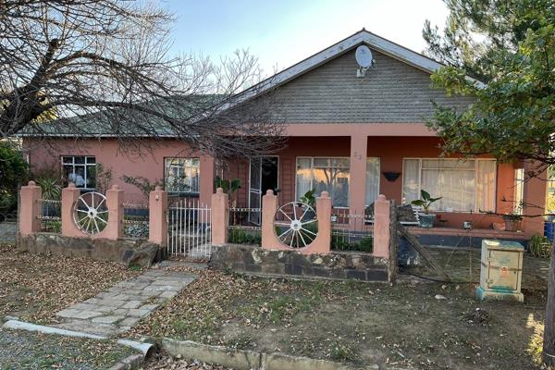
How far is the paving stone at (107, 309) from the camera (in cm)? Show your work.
Edge pixels: (94, 310), (117, 308)
Actual span: about 33.9 cm
Span in the image = sqrt((117 - 94)^2 + (310 - 308)^2) = 23 px
Focal length: about 410 px
Distance = focal length * actual span / span in the image = 410 * 33.9 / 23 = 604.3 cm
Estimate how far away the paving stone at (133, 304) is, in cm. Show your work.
Edge pixels: (124, 304), (141, 304)
Actual span: about 26.7 cm
Span in the image = 141 - 124 = 17 px
Distance = focal length * actual span / span in the image = 410 * 26.7 / 17 = 643.9 cm
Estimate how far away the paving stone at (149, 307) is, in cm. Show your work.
Edge pixels: (137, 308), (159, 305)
Actual span: about 31.9 cm
Span in the image = sqrt((159 - 137)^2 + (308 - 305)^2) = 22 px
Distance = focal length * actual span / span in the image = 410 * 31.9 / 22 = 594.5 cm
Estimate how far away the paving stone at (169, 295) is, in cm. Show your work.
Edge pixels: (160, 294), (176, 294)
Actual span: about 26.0 cm
Span in the image = 176 - 160 = 16 px
Distance = focal length * actual span / span in the image = 410 * 26.0 / 16 = 666.2 cm
